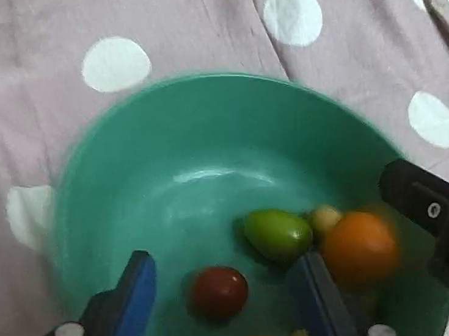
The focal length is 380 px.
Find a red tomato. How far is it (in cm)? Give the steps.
Position in the image: (220, 292)
Endpoints: (187, 295), (248, 295)
Span in pixels = 248 - 187 = 61 px
Actual span: about 3.4 cm
Depth = focal length * actual span / span in pixels = 380 * 3.4 / 61 = 21.2 cm
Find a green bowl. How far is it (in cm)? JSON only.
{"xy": [131, 160], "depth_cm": 21.8}
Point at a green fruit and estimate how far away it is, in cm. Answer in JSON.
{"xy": [277, 234], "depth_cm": 22.2}
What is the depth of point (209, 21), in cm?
37.8
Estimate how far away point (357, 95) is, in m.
0.37
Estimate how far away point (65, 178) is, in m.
0.16
